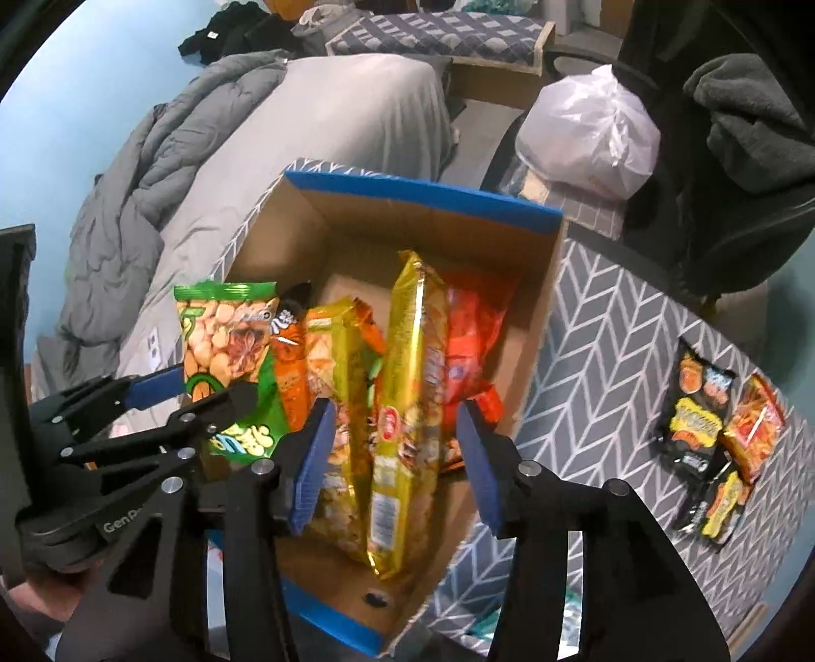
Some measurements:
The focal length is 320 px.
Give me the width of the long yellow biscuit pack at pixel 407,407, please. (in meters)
0.044 m
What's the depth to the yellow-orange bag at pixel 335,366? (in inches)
8.1 in
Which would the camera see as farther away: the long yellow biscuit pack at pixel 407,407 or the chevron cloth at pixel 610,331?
the chevron cloth
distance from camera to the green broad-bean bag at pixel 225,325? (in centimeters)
15.5 cm
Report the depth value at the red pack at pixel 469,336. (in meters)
0.218 m
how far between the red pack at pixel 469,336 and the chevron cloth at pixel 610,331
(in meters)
0.135 m
